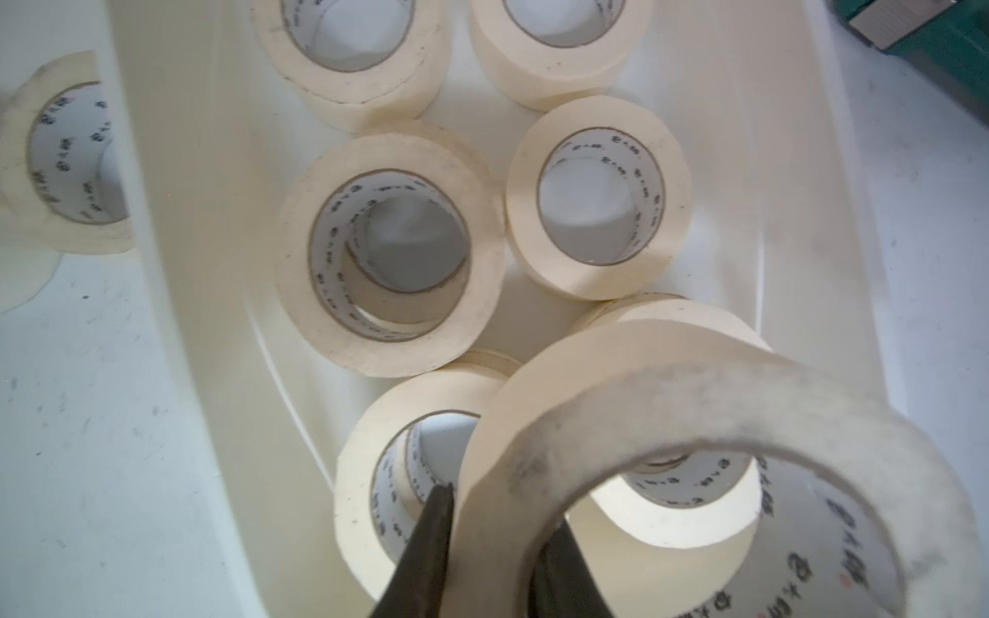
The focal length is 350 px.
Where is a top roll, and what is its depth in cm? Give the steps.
Position in the image: (547, 67)
Opposite edges: (477, 55), (626, 55)
Size in pixels = 626 − 477 = 149 px
True size ≈ 9.4 cm
Depth = focal length × true size ÷ size in pixels = 350 × 9.4 ÷ 149 = 22.1 cm
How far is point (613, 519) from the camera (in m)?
0.170
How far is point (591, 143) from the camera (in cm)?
22.7
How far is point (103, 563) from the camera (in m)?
0.234
